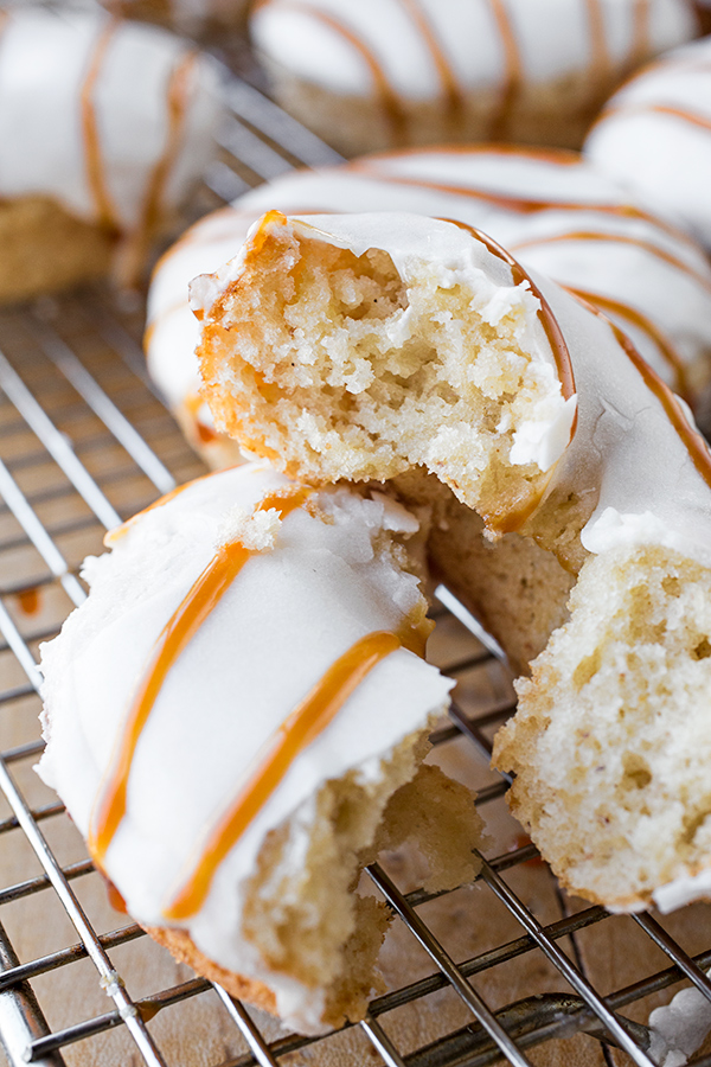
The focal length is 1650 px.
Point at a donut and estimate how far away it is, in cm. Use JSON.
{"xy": [256, 729], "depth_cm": 16.0}
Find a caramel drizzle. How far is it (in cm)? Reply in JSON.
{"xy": [166, 660], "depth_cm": 16.6}
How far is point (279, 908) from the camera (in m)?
0.155
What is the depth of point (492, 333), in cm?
17.5
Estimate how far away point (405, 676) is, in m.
0.166
